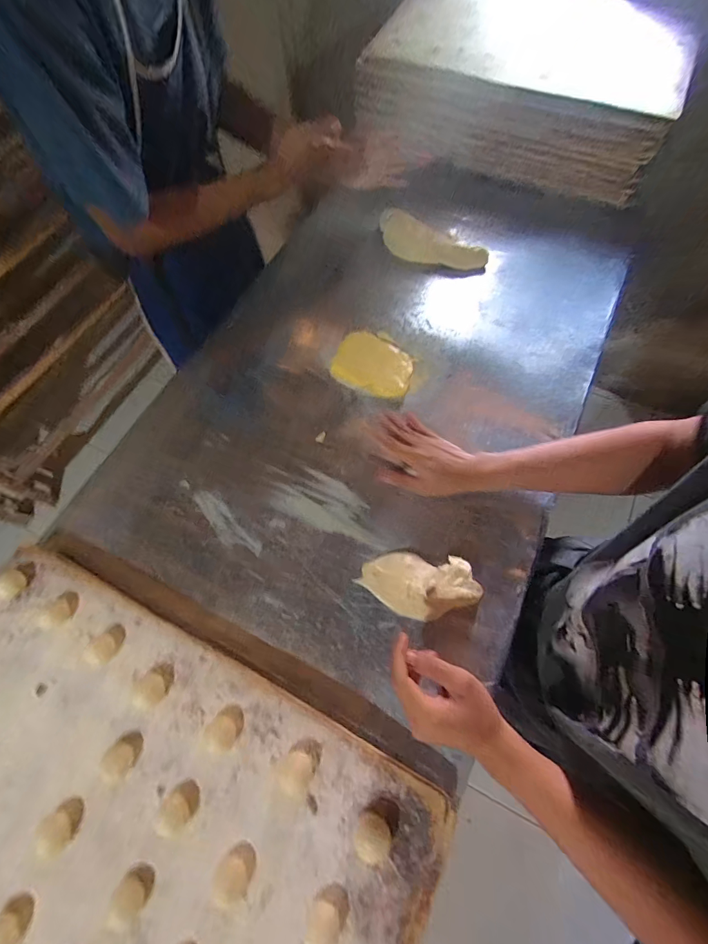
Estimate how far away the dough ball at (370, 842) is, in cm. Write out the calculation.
Edge pixels: (372, 812), (372, 867)
Physical size ≈ 5.5 cm
Size in the image = 867 − 812 = 55 px
Focal length ≈ 370 px
Distance = focal length × physical size / size in the image = 370 × 5.5 / 55 = 37.0 cm
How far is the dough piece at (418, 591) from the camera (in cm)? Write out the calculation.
Edge pixels: (355, 581), (483, 592)
Physical size ≈ 16.8 cm
Size in the image = √((483 − 355)² + (592 − 581)²) = 128 px
Distance = focal length × physical size / size in the image = 370 × 16.8 / 128 = 48.6 cm
